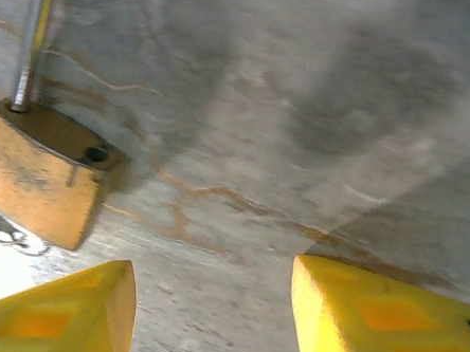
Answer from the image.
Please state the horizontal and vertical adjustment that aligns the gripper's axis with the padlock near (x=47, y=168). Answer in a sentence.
The in-plane displacement from the gripper axis to the padlock near (x=47, y=168) amounts to 3.6 centimeters to the left and 2.5 centimeters up.

